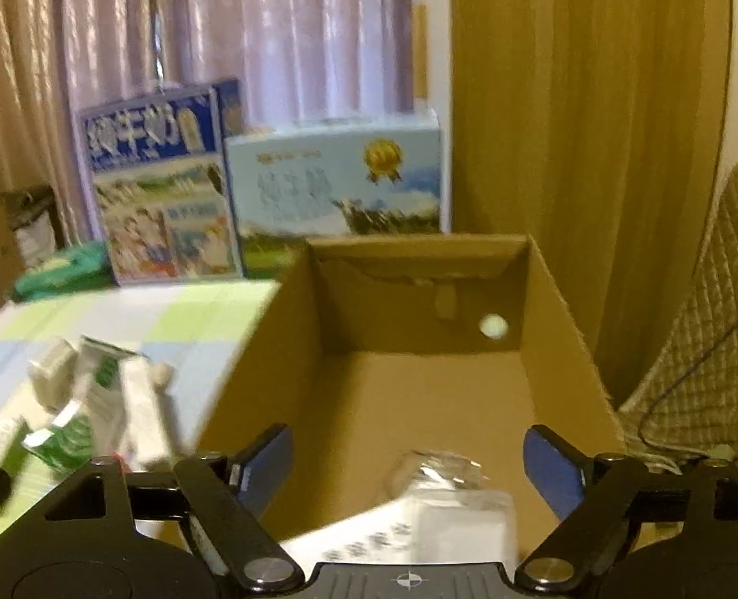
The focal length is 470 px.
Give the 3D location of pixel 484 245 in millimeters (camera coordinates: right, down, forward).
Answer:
(103, -49, 419)

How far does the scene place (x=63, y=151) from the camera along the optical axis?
1419 mm

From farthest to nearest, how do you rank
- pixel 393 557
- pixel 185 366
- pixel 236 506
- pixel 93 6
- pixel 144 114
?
1. pixel 93 6
2. pixel 144 114
3. pixel 185 366
4. pixel 393 557
5. pixel 236 506

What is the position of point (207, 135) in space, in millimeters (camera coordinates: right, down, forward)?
(-208, -210, 564)

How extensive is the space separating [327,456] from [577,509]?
1.079ft

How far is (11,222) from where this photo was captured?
4.153 feet

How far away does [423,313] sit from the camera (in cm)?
46.1

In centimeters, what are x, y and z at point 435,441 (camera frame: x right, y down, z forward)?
(5.5, 11.8, 38.5)

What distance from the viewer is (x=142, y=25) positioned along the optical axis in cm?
125.1

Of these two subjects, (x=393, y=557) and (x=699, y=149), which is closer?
(x=393, y=557)

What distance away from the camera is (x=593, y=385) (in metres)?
0.236

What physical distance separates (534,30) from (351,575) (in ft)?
2.407

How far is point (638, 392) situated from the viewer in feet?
2.660

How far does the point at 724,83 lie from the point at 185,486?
92.2cm

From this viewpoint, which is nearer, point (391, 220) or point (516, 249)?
point (516, 249)

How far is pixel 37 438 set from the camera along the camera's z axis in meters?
0.344

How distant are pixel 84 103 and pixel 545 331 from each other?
1.703m

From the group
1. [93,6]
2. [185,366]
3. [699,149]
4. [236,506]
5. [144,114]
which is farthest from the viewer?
[93,6]

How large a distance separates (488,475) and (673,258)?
2.214ft

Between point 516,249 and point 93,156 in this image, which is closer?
point 516,249

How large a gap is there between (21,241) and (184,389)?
1.327m

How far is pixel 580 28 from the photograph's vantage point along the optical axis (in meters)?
0.587

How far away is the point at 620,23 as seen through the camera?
22.63 inches
